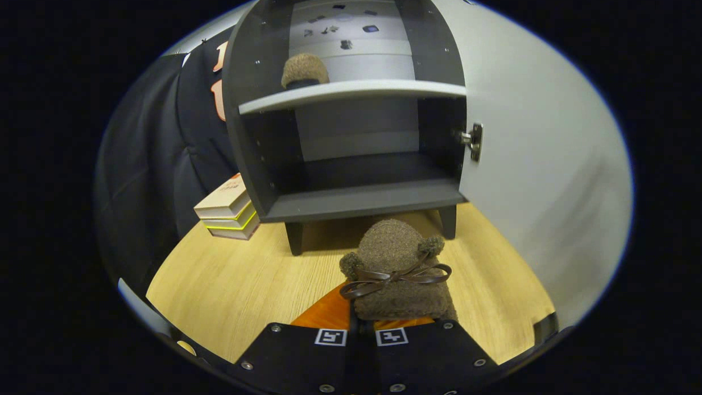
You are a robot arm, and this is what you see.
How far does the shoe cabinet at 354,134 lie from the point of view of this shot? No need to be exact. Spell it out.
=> Forty-five centimetres.
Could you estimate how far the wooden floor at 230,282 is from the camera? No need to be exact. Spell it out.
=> Twenty-eight centimetres.
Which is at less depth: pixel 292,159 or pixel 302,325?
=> Pixel 302,325.
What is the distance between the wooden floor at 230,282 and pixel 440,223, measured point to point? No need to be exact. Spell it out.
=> Forty-six centimetres.
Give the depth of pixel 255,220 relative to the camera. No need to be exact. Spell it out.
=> Forty-three centimetres.
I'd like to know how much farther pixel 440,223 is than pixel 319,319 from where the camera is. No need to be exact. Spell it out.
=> Twenty-eight centimetres.
